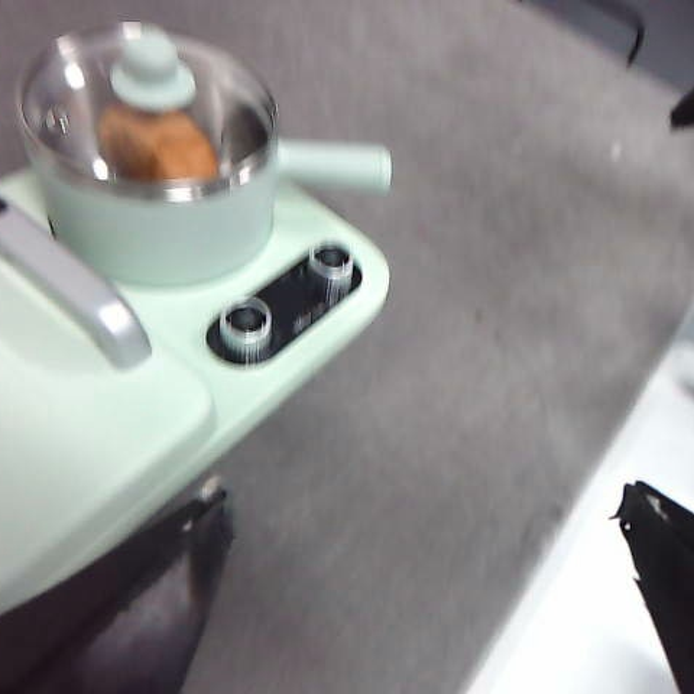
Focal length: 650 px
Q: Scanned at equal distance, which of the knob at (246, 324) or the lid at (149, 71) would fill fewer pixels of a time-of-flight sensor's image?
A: The knob.
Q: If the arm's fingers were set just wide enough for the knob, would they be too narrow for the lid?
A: Yes.
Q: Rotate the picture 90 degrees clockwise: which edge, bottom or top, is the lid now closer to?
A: Top.
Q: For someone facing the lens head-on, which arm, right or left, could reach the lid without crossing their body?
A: Right.
